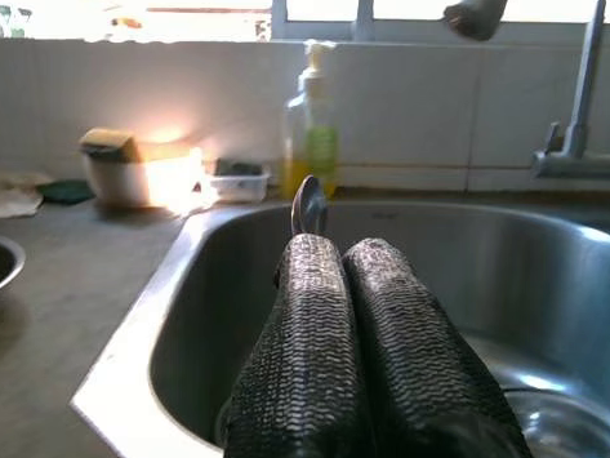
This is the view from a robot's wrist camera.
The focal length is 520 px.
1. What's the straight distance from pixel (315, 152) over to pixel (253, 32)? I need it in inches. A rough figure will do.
~9 inches
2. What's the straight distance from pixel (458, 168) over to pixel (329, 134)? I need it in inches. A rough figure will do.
~8 inches
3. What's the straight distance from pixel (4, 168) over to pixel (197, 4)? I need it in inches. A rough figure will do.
~14 inches
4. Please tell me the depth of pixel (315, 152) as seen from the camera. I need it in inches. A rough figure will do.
~24 inches
